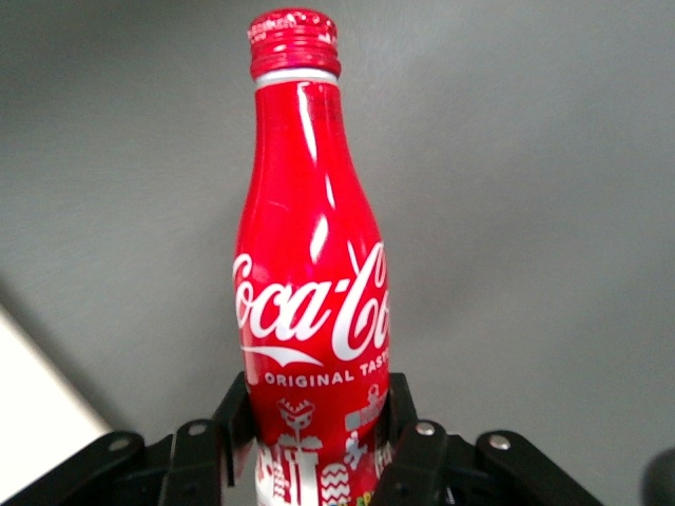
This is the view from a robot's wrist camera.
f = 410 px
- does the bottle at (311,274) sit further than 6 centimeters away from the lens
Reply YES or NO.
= YES.
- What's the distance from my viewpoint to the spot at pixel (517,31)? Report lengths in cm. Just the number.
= 29.3
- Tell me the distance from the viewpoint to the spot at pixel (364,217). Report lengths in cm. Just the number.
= 12.2
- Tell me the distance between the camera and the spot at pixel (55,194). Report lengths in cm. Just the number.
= 25.7
